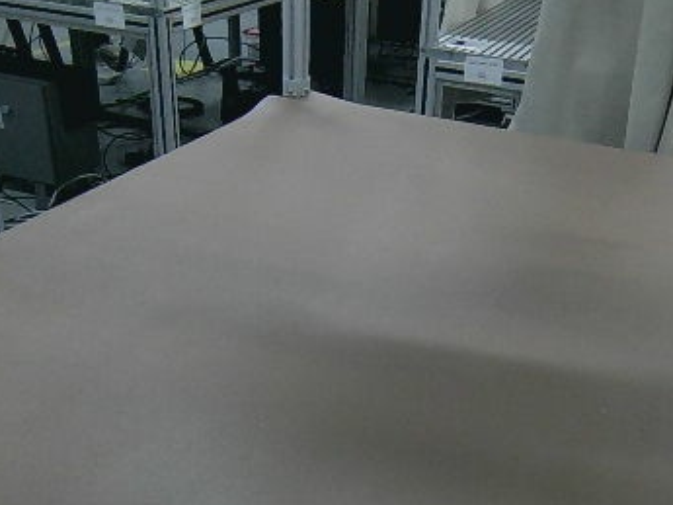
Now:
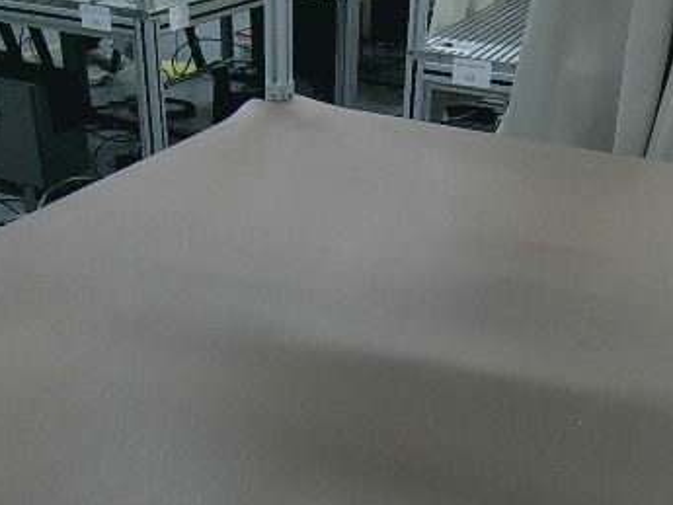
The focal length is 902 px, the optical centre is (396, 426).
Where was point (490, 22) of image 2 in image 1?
[500, 20]
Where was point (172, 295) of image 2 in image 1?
[200, 286]
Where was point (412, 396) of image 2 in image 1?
[439, 384]
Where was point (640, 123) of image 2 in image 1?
[652, 121]
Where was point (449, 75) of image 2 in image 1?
[461, 72]
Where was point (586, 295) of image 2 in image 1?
[605, 287]
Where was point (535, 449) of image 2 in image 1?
[561, 435]
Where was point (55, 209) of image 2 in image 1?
[81, 202]
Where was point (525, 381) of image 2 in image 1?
[549, 370]
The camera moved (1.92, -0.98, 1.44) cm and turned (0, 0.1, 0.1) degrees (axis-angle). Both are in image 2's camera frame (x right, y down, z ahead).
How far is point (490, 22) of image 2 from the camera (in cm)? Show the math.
Match in image 1: (500, 20)
Lens distortion: small
Corrected for the turn = (500, 20) rotated by (0, -0.1, -0.1) degrees = (498, 20)
Shift in x = 498 − 490 = 8 px, too small to triangulate
Estimated depth ≈ 217.3 cm
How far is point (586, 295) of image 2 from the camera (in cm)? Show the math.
Match in image 1: (605, 287)
Lens distortion: small
Corrected for the turn = (605, 287) rotated by (0, -0.1, -0.1) degrees = (603, 287)
Shift in x = 603 − 586 = 17 px
Pixels from centre = 603 − 396 = 207 px
Depth = (focal length × move right − pixels from centre × move ahead) / shift = (902 × 1.92 − 207 × 1.44) / 17 = (1731.84 − 298.08) / 17 = 1433.76 / 17 = 84.3 cm
